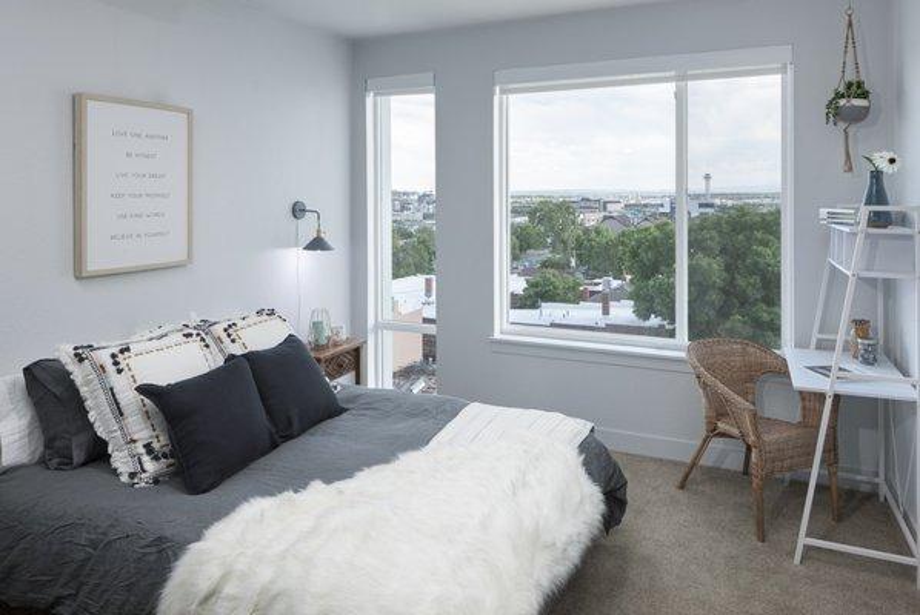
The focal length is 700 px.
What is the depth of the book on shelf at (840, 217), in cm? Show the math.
Edges: (818, 215), (858, 216)
Real size ≈ 18.6 cm
Apparent size = sqrt((858 - 818)^2 + (216 - 215)^2) = 40 px
Depth = focal length * real size / apparent size = 700 * 18.6 / 40 = 325.5 cm
